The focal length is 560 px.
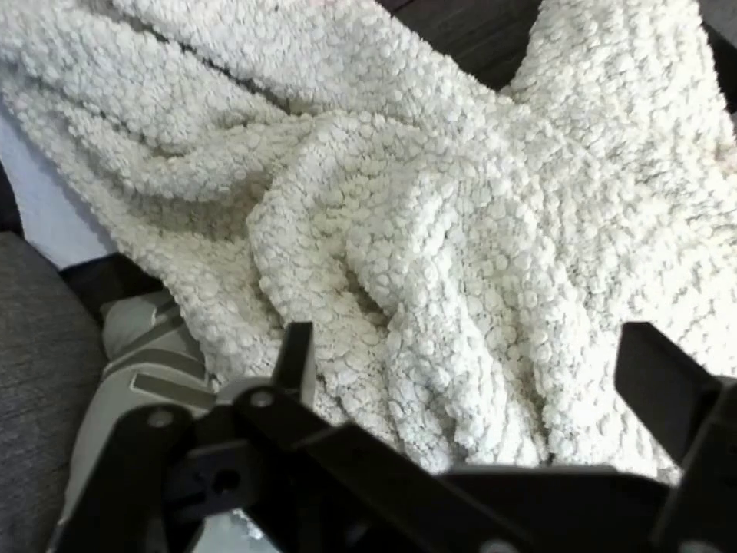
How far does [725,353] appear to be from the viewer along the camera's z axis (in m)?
0.35

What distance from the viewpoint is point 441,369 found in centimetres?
26.5

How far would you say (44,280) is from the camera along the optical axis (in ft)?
1.56

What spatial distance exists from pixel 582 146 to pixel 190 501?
1.234 ft

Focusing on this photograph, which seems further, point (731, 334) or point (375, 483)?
point (731, 334)

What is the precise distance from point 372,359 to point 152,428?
8.12 inches

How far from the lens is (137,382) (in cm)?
37.7

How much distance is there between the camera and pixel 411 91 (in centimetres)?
40.3

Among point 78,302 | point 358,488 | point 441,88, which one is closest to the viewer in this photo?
point 358,488

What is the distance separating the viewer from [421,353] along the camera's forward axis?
0.886 ft

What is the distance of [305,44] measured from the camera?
46.2cm

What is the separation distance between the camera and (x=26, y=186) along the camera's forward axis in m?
0.53

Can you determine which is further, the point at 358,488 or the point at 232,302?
the point at 232,302

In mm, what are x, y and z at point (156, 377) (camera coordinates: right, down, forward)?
(-144, 69, 380)

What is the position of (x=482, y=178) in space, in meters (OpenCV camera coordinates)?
(0.066, -0.057, 0.330)

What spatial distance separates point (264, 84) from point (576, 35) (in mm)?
248

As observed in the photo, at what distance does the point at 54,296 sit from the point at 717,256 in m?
0.49

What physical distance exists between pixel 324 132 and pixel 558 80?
0.19 metres

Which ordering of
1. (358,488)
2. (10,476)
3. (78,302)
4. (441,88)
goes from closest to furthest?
(358,488), (10,476), (441,88), (78,302)

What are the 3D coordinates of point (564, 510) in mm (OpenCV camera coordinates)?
(30, 36, 88)

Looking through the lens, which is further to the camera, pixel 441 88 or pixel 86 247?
pixel 86 247

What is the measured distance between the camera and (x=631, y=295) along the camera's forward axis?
332 mm

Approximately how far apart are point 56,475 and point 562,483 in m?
0.35
